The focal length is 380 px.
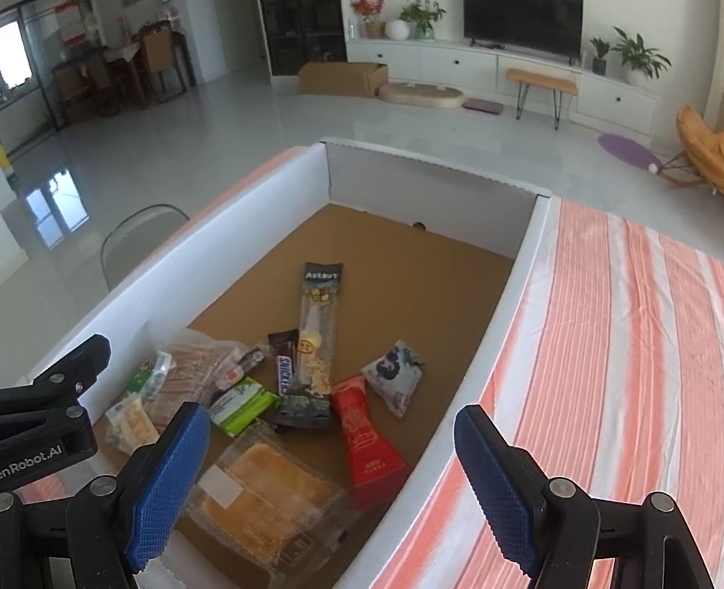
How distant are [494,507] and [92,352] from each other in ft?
0.59

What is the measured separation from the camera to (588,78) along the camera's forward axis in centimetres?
199.9

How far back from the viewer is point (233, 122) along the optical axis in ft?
8.34

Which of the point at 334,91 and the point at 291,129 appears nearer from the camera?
the point at 291,129

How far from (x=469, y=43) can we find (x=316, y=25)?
1.27m

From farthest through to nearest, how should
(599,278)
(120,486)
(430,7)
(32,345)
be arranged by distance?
1. (430,7)
2. (32,345)
3. (599,278)
4. (120,486)

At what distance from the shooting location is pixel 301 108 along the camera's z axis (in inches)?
102.16

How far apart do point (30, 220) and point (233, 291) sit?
267.2 cm

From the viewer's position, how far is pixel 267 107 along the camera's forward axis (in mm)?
2705

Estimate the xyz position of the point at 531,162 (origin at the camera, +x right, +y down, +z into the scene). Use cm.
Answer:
(91.5, -69.9, 182.4)

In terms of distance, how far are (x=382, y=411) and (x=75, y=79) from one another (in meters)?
5.11

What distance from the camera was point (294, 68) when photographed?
2975 mm

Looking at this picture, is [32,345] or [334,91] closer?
[32,345]

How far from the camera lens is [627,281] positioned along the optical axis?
16.89 inches

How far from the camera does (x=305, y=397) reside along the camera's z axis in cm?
31.0

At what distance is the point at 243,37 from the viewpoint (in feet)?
11.88

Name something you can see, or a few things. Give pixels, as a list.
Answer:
- box (482, 342)

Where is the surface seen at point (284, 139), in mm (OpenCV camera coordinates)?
(-466, -966, 2215)
